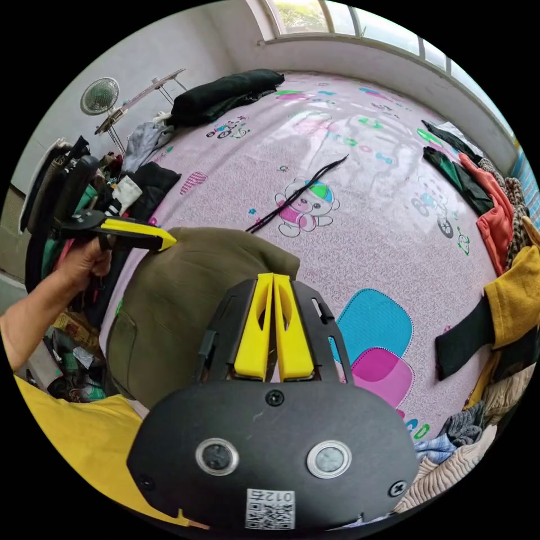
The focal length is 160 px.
Q: Depth reading at the spot at <225, 140>?
A: Depth: 17.8 inches.
Q: Depth reading at the spot at <240, 187>?
A: Depth: 14.3 inches.
Q: Depth reading at the spot at <197, 167>?
A: Depth: 17.0 inches.
Q: Depth reading at the spot at <358, 232>?
A: Depth: 11.1 inches.
